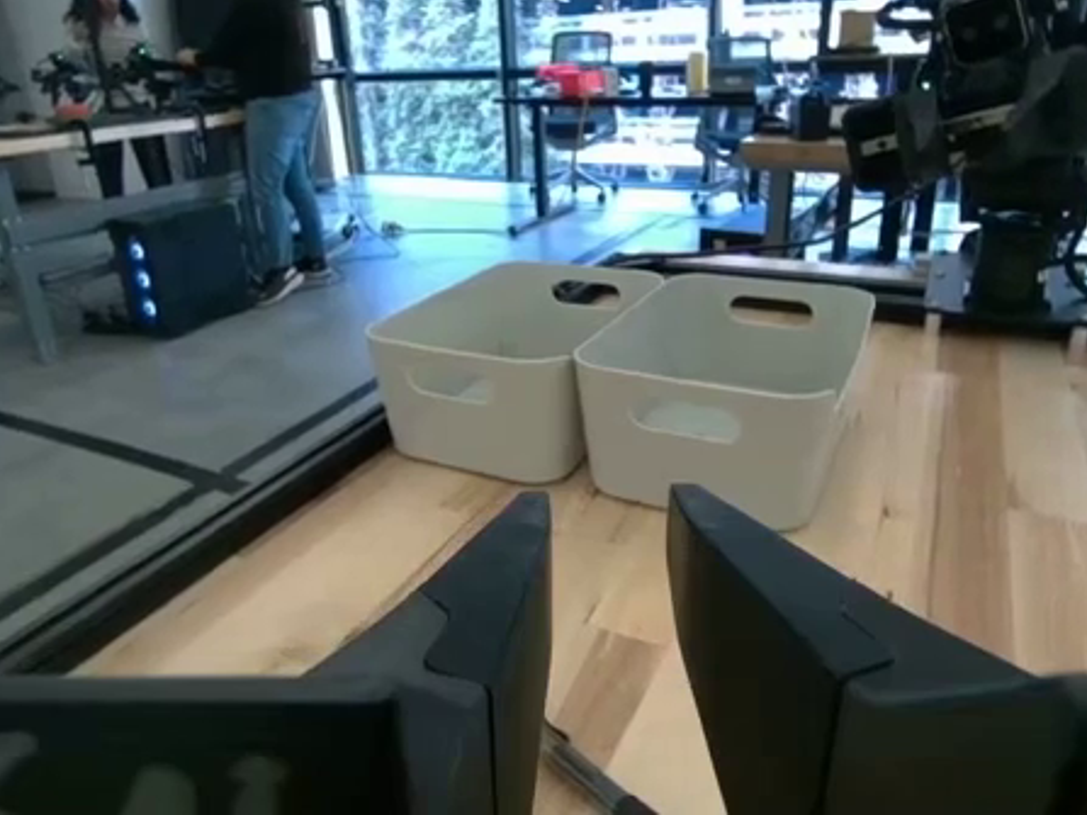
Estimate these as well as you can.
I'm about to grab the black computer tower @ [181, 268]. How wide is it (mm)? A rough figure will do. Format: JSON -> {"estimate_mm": 520}
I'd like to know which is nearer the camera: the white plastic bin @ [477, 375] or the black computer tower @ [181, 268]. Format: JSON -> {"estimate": "white plastic bin"}
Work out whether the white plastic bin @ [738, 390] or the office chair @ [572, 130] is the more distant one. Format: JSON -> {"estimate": "office chair"}
